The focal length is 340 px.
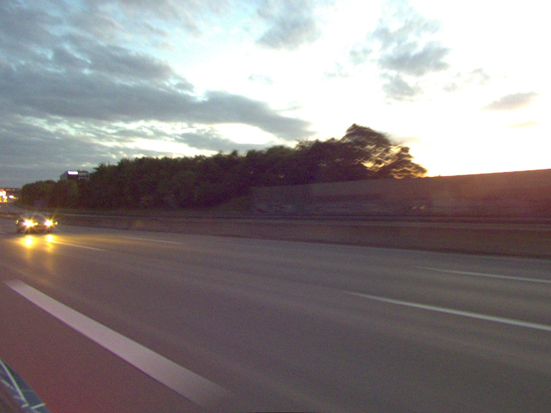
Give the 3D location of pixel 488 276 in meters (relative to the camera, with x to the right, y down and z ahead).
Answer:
(4.85, 1.54, 7.72)

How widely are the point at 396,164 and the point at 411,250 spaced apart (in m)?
35.8

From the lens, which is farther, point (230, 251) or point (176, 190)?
point (176, 190)

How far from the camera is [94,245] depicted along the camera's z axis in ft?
57.2

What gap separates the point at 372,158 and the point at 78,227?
38497 mm

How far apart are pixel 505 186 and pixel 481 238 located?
887 inches

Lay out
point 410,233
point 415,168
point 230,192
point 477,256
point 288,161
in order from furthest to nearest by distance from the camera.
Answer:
1. point 230,192
2. point 288,161
3. point 415,168
4. point 410,233
5. point 477,256

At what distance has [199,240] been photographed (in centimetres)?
2007

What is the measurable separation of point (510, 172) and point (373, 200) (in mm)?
13163

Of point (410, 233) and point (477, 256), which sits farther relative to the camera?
point (410, 233)

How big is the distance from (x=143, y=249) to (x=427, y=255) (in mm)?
11549

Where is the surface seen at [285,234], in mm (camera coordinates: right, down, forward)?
(532, 1395, 17663)

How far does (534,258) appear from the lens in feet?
34.1

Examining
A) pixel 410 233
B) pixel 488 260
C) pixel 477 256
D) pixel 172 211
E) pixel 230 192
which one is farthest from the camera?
pixel 172 211

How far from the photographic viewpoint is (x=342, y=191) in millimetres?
41093

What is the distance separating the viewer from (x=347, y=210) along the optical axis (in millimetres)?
40652

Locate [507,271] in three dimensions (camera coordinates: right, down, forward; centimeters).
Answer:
(562, 153, 820)

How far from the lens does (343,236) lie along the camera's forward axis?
50.4 ft

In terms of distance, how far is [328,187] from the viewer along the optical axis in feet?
139

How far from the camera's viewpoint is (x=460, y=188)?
32.2m

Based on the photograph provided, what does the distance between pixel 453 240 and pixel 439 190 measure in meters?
23.5

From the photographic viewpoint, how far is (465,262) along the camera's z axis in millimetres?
9807
